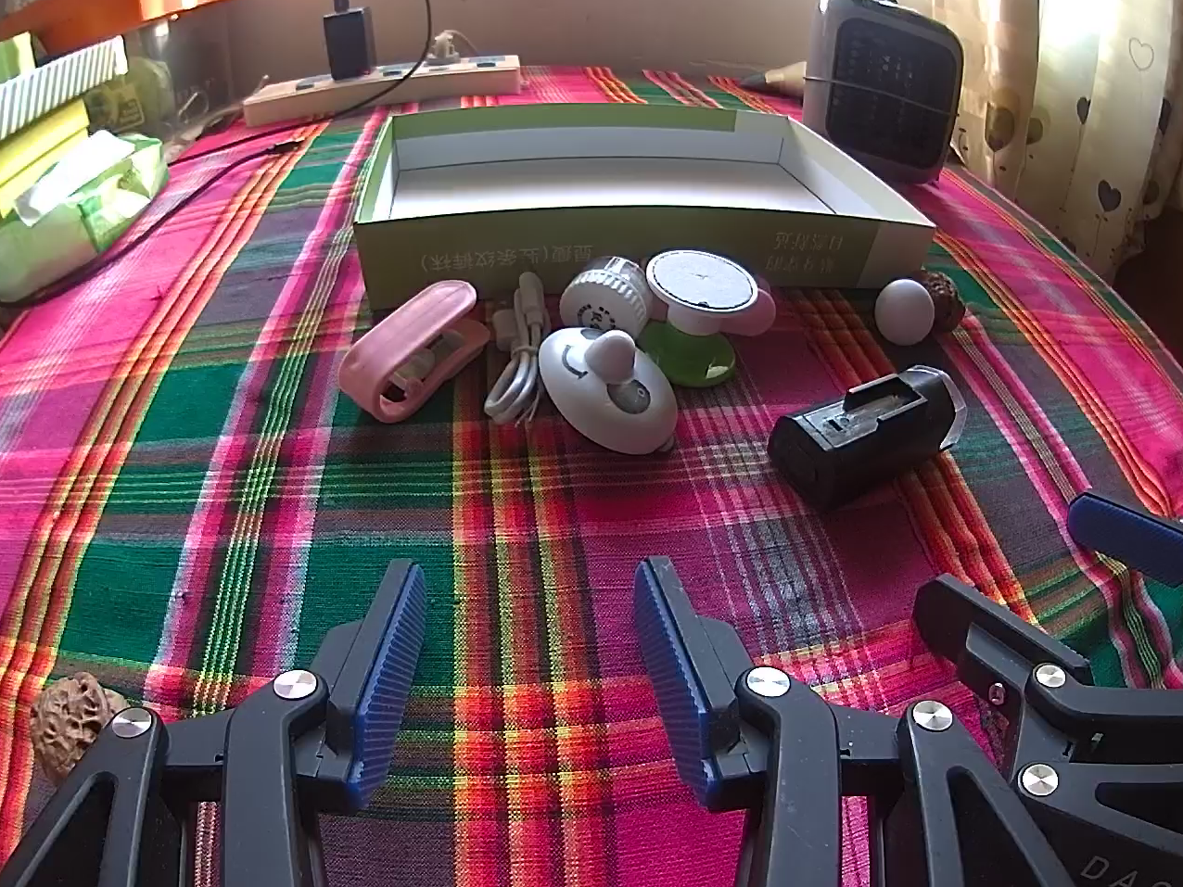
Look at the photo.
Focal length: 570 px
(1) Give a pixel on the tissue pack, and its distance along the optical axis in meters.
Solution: <81, 205>, 0.229 meters
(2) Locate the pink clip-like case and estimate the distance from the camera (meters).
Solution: <411, 351>, 0.153 meters
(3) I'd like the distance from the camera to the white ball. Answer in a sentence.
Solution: From the lens, the white ball is about 0.179 meters away.
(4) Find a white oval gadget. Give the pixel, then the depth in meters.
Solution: <607, 392>, 0.142 meters
